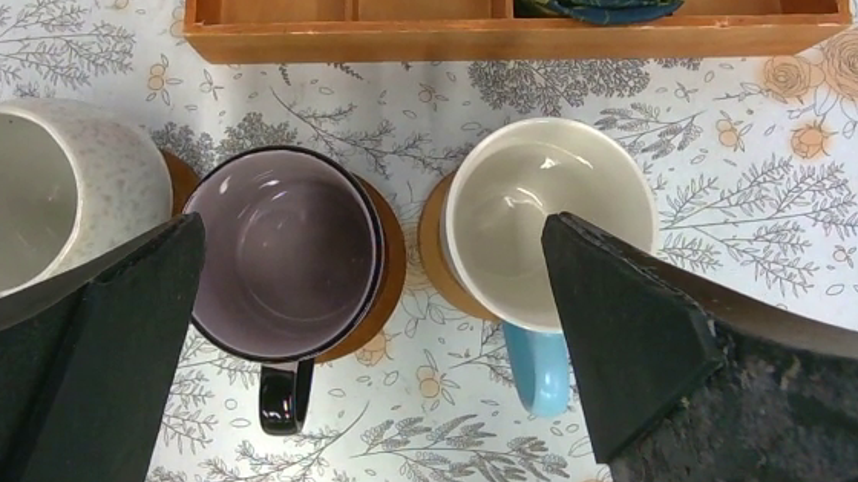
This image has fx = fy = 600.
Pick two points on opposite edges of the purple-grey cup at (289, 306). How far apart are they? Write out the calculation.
Real span ≈ 12.0 cm
Opposite edges: (280, 145), (296, 432)
Span in pixels = √((296 − 280)² + (432 − 145)²) = 287 px
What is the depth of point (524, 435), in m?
0.319
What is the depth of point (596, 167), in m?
0.253
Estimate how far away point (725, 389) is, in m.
0.072
